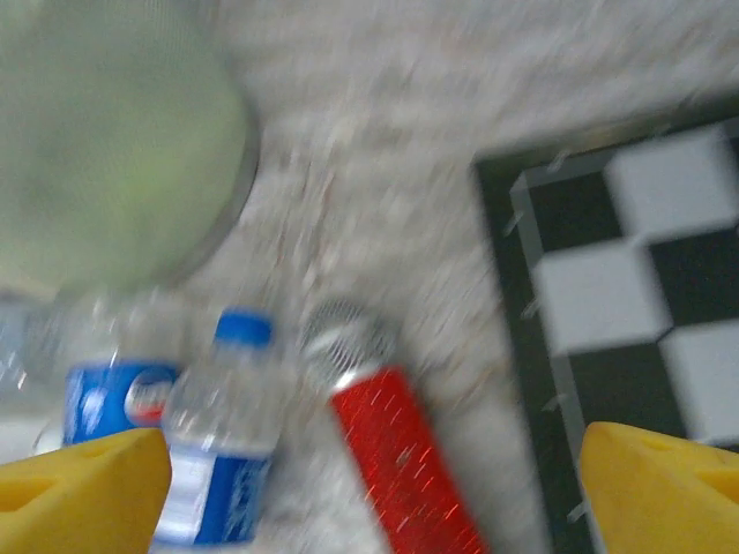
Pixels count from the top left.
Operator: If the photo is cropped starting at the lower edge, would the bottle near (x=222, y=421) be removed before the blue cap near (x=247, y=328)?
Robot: yes
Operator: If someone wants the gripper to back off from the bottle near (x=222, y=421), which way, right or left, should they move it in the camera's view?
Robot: right
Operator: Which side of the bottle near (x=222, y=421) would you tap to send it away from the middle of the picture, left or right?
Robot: right
